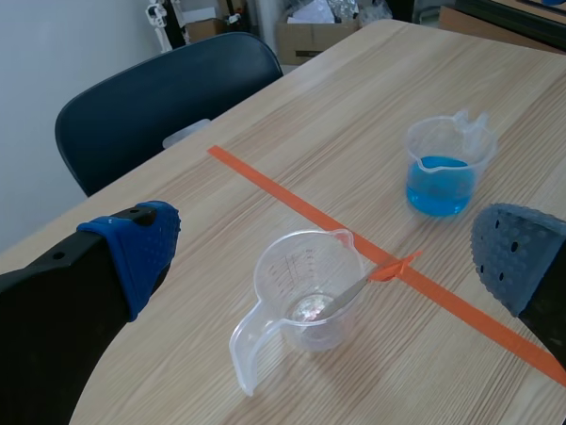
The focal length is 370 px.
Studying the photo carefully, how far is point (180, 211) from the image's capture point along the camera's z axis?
1.682ft

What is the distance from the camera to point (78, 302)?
7.6cm

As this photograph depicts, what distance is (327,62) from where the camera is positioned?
744 millimetres

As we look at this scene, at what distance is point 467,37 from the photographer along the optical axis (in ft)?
2.396

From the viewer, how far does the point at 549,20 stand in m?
0.762

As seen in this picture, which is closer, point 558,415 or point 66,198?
point 558,415

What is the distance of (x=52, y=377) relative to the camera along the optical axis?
0.069 meters

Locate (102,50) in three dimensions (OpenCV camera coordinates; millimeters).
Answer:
(-678, -608, 1410)

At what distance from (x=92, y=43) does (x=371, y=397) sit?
152.5cm

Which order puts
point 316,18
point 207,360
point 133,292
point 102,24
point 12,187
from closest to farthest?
point 133,292
point 207,360
point 12,187
point 102,24
point 316,18

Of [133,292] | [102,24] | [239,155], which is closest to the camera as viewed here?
[133,292]

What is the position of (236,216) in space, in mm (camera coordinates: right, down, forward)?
(-60, 5, 490)

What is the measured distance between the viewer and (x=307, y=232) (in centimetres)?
33.7

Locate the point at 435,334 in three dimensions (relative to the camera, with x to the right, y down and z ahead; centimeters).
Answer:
(14.5, 11.5, 34.3)

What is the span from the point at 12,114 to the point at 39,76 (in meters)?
0.153

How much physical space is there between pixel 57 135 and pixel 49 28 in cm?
88.2

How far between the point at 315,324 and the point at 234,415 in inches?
4.93

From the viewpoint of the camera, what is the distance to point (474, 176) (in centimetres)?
39.4

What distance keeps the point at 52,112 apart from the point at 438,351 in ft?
4.716

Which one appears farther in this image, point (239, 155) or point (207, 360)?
point (239, 155)

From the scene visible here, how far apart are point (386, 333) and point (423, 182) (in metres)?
0.171

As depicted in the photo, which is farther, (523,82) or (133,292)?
(523,82)

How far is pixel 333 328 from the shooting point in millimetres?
302
